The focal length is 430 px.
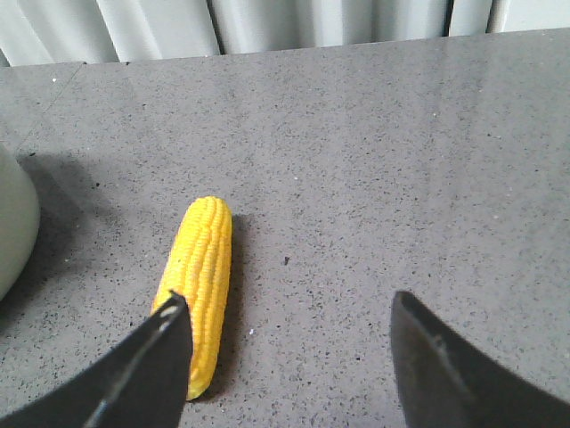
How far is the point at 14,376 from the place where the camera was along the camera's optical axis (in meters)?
0.318

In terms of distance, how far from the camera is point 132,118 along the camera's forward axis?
20.94 inches

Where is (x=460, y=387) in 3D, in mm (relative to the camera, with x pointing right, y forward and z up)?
(28, 72, -30)

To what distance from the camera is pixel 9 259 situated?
344 mm

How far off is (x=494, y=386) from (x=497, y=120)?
0.425 m

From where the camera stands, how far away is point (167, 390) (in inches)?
3.79

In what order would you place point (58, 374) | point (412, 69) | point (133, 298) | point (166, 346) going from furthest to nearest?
point (412, 69) → point (133, 298) → point (58, 374) → point (166, 346)

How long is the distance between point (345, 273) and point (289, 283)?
45 mm

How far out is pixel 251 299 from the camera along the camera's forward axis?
338 mm

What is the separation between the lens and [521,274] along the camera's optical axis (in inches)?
12.73

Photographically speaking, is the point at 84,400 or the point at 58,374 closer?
the point at 84,400

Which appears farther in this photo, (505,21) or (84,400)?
(505,21)

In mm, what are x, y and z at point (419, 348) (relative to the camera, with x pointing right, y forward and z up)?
(27, 91, -30)

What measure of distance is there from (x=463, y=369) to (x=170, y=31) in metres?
0.608

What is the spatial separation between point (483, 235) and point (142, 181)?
32.5 centimetres

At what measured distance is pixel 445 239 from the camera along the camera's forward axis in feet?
1.158

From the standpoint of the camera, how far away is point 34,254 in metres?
0.398

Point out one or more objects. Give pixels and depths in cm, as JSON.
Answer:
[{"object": "corn", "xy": [203, 259], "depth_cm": 31.3}]
